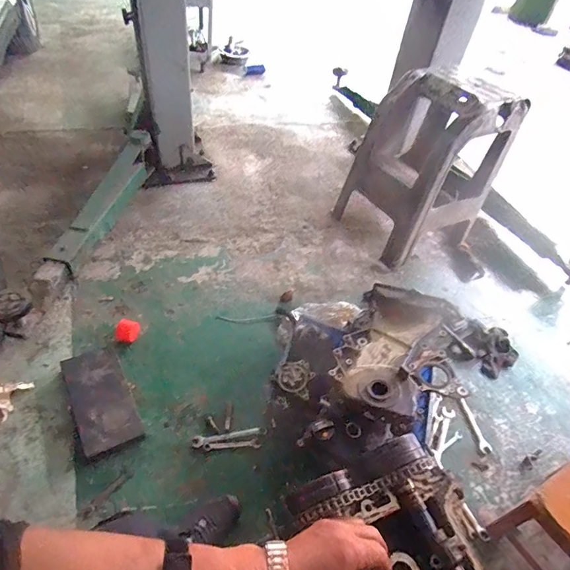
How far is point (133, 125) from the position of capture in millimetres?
1731

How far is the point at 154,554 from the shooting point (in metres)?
0.317

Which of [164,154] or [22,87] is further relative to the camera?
[22,87]

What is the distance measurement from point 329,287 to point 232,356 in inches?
19.19

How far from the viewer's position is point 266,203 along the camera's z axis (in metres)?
1.827

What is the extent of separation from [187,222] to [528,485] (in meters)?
1.445

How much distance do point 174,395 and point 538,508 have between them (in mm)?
923

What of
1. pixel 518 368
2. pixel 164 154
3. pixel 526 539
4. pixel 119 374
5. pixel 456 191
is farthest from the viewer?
pixel 164 154

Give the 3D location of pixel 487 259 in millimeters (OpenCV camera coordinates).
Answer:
(827, -101, 1667)

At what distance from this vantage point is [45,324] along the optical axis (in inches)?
47.57

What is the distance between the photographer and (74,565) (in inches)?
10.91

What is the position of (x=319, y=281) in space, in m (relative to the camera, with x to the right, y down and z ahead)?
(0.130, -0.014, 1.522)

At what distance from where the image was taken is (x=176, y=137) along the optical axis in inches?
70.04

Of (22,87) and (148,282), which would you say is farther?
(22,87)

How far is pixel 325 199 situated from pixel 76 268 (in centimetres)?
112.0

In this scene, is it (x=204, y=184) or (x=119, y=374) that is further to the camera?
(x=204, y=184)

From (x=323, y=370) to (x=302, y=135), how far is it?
1.727 metres

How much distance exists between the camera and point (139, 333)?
4.069 feet

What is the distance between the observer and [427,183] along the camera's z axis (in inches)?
55.26

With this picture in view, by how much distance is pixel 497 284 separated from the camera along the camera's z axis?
1.599 m

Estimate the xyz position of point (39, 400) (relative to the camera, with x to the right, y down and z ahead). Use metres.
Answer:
(-0.678, 0.318, 1.035)

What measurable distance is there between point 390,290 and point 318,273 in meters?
0.445

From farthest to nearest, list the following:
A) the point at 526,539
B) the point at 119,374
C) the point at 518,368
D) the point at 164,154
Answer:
the point at 164,154 > the point at 518,368 > the point at 119,374 > the point at 526,539
